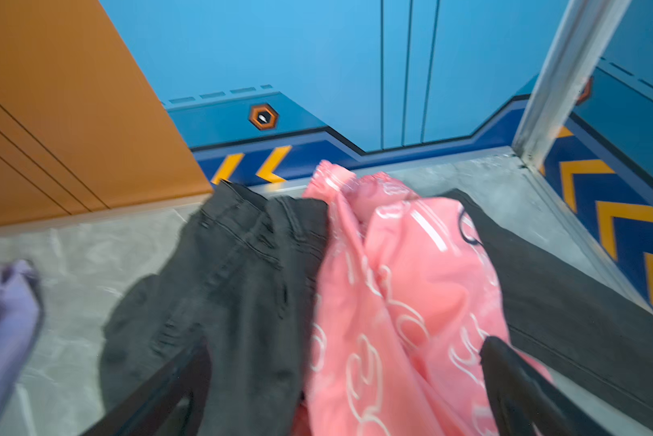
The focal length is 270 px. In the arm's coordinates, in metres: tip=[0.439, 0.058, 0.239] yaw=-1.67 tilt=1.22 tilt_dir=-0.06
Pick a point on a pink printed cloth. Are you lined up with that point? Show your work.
Pink printed cloth: at (409, 306)
Going straight down, the gripper lands at: (360, 399)
Gap right in the picture ≈ 0.037 m
Gap up in the picture ≈ 0.047 m
Picture right, in the arm's axes = (cos(yaw), sin(yaw)) = (cos(-1.67), sin(-1.67)) = (-0.099, -0.995)
Picture up, in the arm's axes = (-sin(yaw), cos(yaw)) = (0.995, -0.099)
Move = gap right * picture right + gap up * picture up = 0.037 * (-0.099, -0.995) + 0.047 * (0.995, -0.099) = (0.043, -0.041) m
New position = tip + move = (0.439, 0.058) + (0.043, -0.041) = (0.482, 0.017) m
Length of the move = sqrt(0.043^2 + (-0.041)^2) = 0.059 m
Lined up (within 0.02 m)? 0.059 >= 0.02, so no
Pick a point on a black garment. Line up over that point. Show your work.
Black garment: at (232, 289)
Going straight down, the gripper lands at: (360, 399)
Gap right in the picture ≈ -0.147 m
Gap up in the picture ≈ 0.114 m
Picture right, in the arm's axes = (cos(yaw), sin(yaw)) = (cos(-1.67), sin(-1.67)) = (-0.099, -0.995)
Picture up, in the arm's axes = (-sin(yaw), cos(yaw)) = (0.995, -0.099)
Move = gap right * picture right + gap up * picture up = -0.147 * (-0.099, -0.995) + 0.114 * (0.995, -0.099) = (0.128, 0.135) m
New position = tip + move = (0.439, 0.058) + (0.128, 0.135) = (0.567, 0.193) m
Length of the move = sqrt(0.128^2 + 0.135^2) = 0.186 m
Already lined up (within 0.02 m)? 0.186 >= 0.02, so no
